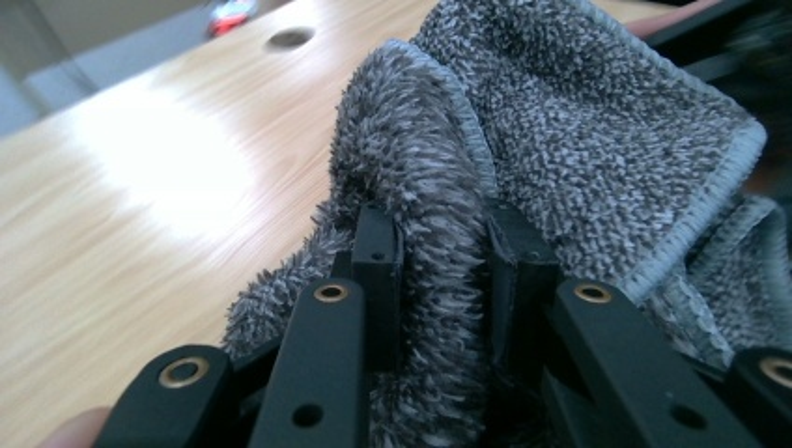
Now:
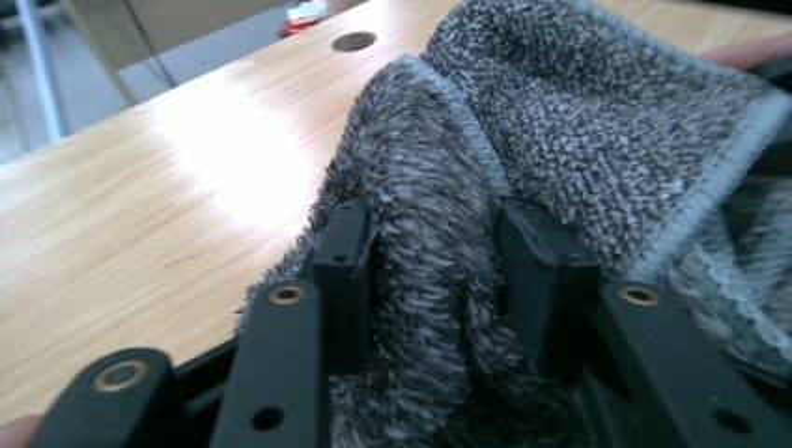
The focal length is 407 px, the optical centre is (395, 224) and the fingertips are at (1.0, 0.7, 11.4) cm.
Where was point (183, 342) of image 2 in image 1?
[137, 359]
